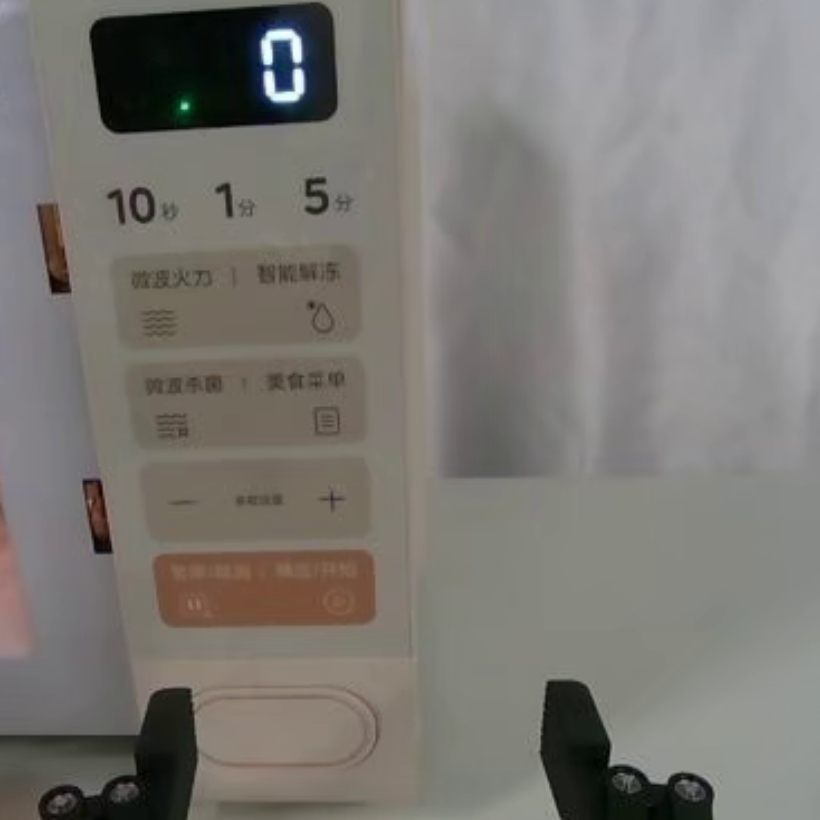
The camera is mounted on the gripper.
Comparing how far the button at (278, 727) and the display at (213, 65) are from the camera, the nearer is the display.
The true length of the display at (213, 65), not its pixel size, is 53mm.
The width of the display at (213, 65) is 24mm.
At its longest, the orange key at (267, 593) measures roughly 58mm.
